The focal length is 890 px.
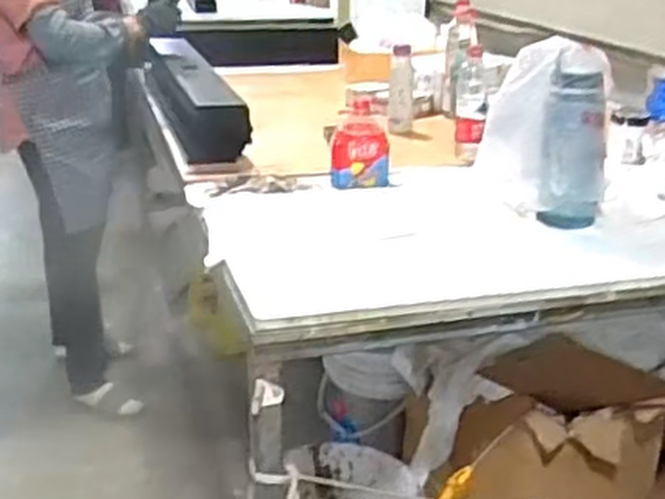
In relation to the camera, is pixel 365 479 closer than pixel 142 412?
Yes

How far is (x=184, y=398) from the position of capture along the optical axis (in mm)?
2476

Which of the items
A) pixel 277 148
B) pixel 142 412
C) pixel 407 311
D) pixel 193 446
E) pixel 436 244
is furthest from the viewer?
pixel 142 412

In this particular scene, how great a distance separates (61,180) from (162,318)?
61.1 cm

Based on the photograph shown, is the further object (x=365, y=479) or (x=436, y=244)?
(x=365, y=479)

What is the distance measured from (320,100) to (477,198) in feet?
2.842

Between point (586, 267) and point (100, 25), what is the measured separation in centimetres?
152.2

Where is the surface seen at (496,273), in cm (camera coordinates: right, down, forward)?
(23.6, 3.5, 127.9)

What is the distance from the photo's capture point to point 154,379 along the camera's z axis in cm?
256.3

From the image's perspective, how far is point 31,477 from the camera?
215.1 centimetres

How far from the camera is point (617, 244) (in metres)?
1.338

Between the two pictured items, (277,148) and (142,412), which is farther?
(142,412)

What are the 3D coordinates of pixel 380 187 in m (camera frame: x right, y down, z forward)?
(0.089, -0.114, 1.640)

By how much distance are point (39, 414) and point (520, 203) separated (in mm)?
1572

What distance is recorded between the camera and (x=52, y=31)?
2.255 meters

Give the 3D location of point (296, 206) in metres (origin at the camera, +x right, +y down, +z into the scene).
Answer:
(-0.062, -0.074, 1.532)

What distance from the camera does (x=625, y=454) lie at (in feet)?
5.272

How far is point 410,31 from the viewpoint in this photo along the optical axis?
260.2 cm

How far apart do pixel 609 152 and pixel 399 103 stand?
48.4 centimetres

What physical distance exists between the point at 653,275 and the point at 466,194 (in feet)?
1.243

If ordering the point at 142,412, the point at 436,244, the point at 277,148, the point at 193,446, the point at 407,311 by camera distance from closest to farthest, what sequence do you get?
the point at 407,311 < the point at 436,244 < the point at 277,148 < the point at 193,446 < the point at 142,412

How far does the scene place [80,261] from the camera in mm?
2496

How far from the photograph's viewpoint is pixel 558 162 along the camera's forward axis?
4.679 ft
